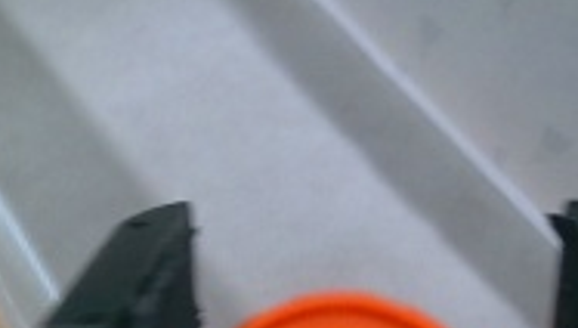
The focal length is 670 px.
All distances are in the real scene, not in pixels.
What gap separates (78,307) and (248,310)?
0.28 meters

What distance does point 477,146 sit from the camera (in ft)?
1.36

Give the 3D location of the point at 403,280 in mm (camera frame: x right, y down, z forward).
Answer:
(63, 64, 364)

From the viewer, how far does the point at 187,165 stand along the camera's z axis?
389 millimetres

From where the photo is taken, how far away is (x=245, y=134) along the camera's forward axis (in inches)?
15.97

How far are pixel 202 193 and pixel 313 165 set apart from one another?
68 millimetres

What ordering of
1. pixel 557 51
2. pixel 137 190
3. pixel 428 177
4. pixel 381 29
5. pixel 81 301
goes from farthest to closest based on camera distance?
pixel 381 29
pixel 428 177
pixel 137 190
pixel 557 51
pixel 81 301

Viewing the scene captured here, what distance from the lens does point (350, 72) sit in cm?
44.2

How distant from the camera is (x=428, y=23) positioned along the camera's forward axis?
16.02 inches

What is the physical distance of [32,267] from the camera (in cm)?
13.8

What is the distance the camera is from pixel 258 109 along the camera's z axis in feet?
1.37

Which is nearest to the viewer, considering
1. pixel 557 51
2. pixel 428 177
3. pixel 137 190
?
pixel 557 51

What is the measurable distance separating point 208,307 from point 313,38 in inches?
7.92

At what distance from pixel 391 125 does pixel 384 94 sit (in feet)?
0.08

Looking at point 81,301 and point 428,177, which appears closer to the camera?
point 81,301

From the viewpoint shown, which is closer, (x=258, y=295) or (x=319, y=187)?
(x=258, y=295)

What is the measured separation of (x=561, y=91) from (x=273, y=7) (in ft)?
0.67

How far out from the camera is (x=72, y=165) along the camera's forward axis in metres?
0.38

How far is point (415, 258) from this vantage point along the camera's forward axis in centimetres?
37.2

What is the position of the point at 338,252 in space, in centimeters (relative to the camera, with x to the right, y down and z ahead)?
(2.8, 4.9, 36.9)

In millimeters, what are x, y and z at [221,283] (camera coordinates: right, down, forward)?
(-35, 63, 351)

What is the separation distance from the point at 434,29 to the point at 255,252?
0.17 meters

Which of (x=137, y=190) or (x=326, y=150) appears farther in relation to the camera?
(x=326, y=150)
